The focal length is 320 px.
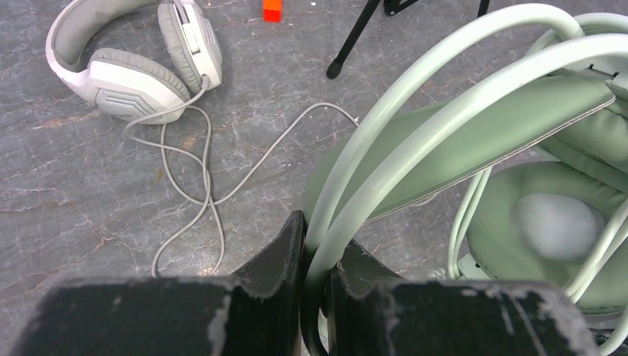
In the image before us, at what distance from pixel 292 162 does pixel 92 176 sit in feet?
0.809

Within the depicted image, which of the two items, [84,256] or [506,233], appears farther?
[84,256]

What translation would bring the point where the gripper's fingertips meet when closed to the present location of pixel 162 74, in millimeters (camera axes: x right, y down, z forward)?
(-167, -131, 194)

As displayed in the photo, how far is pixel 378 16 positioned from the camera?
0.516m

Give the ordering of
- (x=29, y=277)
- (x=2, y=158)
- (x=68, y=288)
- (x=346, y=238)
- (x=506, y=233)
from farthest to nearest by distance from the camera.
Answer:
(x=2, y=158), (x=29, y=277), (x=506, y=233), (x=346, y=238), (x=68, y=288)

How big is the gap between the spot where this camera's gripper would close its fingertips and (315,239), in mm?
43

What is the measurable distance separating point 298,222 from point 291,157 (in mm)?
313

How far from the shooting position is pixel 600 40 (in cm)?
9.0

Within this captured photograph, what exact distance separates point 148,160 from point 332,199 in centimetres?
37.4

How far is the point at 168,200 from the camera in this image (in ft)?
1.304

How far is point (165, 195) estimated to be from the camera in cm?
39.8

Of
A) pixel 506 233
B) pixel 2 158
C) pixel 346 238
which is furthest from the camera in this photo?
pixel 2 158

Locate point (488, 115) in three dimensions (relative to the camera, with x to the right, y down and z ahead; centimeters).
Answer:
(5.8, -2.2, 10.8)

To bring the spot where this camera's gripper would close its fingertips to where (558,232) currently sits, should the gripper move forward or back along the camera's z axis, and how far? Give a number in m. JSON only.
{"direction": "forward", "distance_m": 0.033}

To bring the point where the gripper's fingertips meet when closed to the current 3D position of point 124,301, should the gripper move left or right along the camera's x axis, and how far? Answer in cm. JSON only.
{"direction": "left", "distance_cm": 1.8}

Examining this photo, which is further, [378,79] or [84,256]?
[378,79]

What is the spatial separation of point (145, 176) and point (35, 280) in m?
0.159

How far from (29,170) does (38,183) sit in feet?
0.064

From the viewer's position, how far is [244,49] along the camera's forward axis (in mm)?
464

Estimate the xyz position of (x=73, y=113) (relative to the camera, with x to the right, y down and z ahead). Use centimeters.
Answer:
(-31.3, -8.4, 40.4)

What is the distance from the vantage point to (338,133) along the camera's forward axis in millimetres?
456

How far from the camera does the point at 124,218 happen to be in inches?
15.13

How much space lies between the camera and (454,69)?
20.26 inches

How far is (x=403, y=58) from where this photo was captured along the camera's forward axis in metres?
0.505

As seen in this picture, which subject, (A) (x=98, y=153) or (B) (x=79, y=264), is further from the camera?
(A) (x=98, y=153)

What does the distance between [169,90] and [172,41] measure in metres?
0.054

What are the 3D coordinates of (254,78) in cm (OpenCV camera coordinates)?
(-9.2, -14.3, 45.5)
